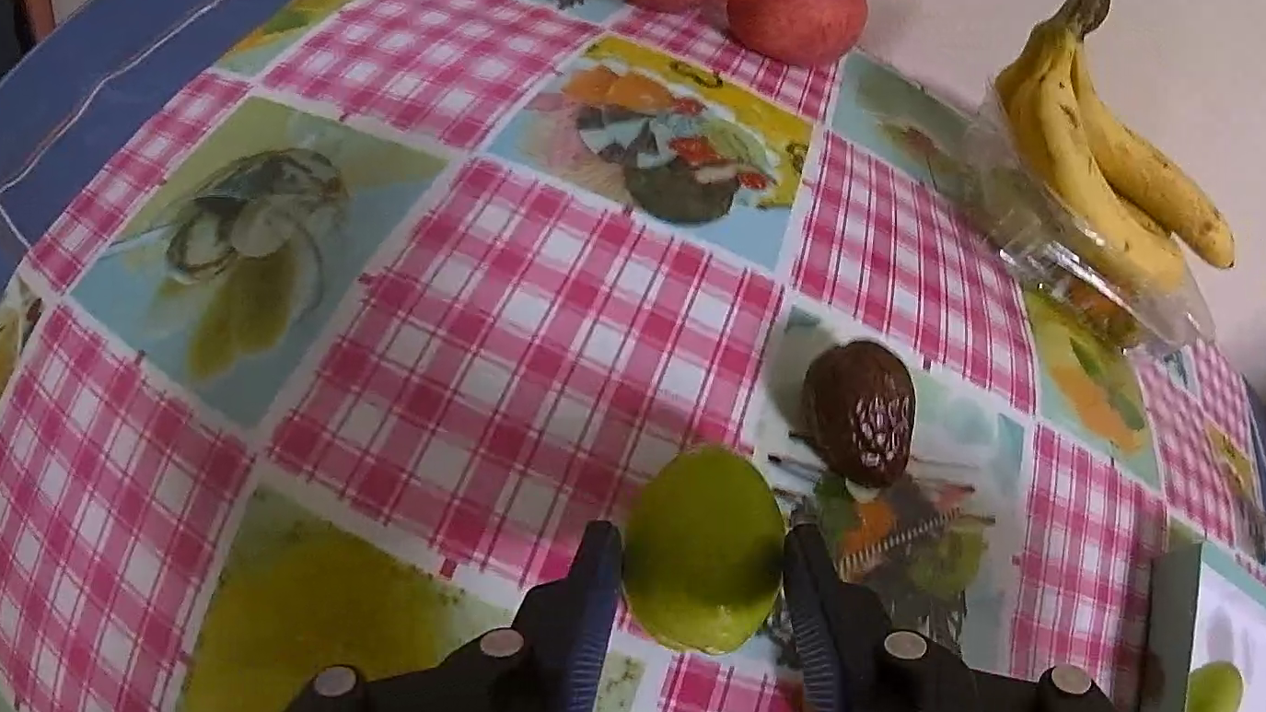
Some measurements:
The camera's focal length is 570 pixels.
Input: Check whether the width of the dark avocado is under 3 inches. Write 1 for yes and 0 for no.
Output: 1
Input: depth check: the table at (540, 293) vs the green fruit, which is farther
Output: the table
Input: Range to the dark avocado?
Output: 6.1 inches
